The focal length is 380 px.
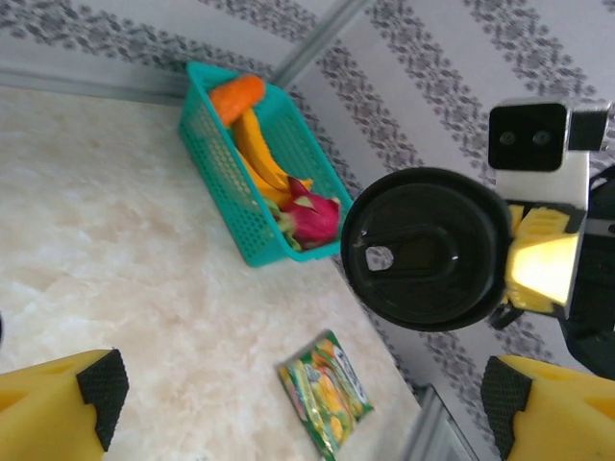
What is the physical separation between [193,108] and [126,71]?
0.12 m

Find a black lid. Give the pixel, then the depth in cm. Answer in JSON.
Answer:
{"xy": [427, 248], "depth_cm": 18.5}

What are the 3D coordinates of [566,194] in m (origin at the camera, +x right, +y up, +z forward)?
(0.159, 0.024, 0.224)

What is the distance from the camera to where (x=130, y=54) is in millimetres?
564

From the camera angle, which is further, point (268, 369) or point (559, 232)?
point (268, 369)

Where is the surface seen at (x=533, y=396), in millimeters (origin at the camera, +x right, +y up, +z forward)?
(47, -33, 76)

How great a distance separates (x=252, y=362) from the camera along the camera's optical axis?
1.634 ft

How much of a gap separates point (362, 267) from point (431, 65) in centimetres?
61.7

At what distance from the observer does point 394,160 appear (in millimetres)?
748

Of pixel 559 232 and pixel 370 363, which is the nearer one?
pixel 559 232

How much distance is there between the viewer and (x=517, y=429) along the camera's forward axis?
0.08 meters

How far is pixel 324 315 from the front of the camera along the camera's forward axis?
0.66 m

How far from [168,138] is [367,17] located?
448 mm

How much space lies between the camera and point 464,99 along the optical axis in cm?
66.3

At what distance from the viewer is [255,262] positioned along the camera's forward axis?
57.6 cm

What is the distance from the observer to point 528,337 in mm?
677

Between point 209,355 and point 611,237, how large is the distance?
1.331 feet
